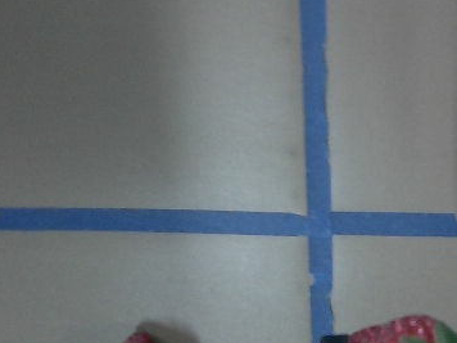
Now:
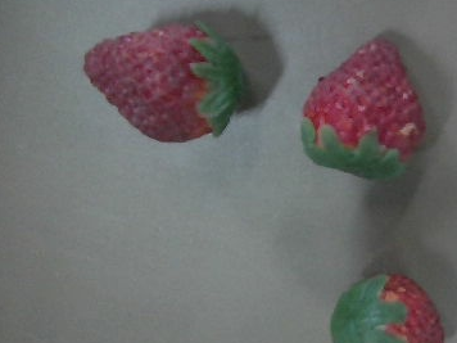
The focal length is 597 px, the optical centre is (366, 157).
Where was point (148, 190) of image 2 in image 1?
out of view
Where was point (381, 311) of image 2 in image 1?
out of view
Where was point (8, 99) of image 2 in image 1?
out of view
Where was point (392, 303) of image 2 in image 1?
out of view
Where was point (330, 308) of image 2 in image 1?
out of view
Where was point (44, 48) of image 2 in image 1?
out of view
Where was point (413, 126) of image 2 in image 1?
out of view
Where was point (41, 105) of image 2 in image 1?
out of view
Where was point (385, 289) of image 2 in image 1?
out of view
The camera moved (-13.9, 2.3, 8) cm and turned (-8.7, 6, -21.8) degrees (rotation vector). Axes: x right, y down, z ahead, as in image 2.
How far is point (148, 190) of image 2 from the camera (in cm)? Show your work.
Same point in image 1: out of view, so can't triangulate
Estimated depth: about 18.9 cm
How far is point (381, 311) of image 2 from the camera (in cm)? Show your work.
Same point in image 1: out of view, so can't triangulate
Estimated depth: about 17.0 cm
